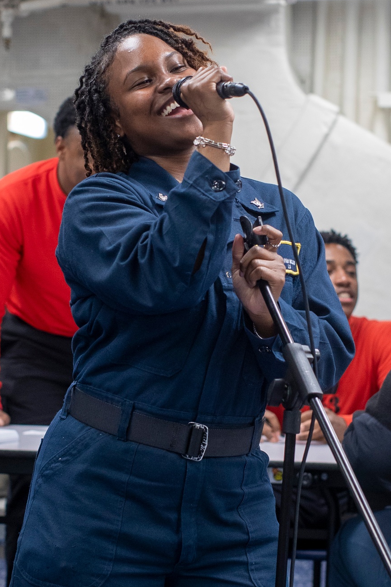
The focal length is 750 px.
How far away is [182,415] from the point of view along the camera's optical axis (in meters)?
1.11

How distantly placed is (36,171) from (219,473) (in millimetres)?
2068

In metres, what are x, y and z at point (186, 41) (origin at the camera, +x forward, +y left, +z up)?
(1.38, 0.02, 0.47)

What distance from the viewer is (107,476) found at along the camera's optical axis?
1.11m

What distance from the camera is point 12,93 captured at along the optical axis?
482cm

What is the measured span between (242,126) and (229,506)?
3.70m

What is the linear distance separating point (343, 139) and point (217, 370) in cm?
365

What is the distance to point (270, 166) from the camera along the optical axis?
4.57 metres

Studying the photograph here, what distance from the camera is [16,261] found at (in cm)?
278

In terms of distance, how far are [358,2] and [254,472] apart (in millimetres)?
4064

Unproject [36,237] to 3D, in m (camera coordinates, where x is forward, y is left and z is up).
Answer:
(2.77, 0.59, 0.21)

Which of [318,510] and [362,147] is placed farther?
[362,147]

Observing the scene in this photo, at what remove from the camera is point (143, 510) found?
3.64ft

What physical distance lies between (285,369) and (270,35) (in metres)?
3.81

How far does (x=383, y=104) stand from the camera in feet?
14.8

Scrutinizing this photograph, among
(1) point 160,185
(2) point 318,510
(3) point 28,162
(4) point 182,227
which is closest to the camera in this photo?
(4) point 182,227

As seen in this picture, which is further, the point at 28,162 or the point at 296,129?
the point at 28,162

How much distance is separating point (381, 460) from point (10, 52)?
4.04m

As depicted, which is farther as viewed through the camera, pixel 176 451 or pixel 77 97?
pixel 77 97

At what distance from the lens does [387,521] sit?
200 centimetres

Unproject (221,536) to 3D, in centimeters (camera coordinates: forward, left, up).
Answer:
(113, -4, -36)

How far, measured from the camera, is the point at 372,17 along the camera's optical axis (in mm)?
4577

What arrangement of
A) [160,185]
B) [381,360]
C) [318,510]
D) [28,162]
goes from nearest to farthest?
[160,185]
[318,510]
[381,360]
[28,162]
